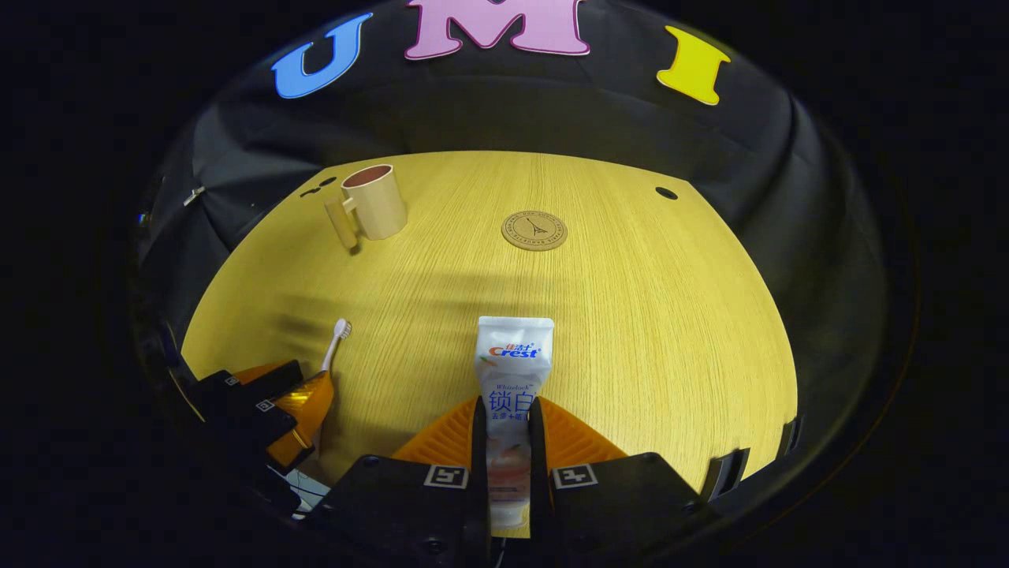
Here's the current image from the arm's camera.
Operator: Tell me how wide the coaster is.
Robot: 8.7 cm
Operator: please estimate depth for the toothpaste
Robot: 12.5 cm
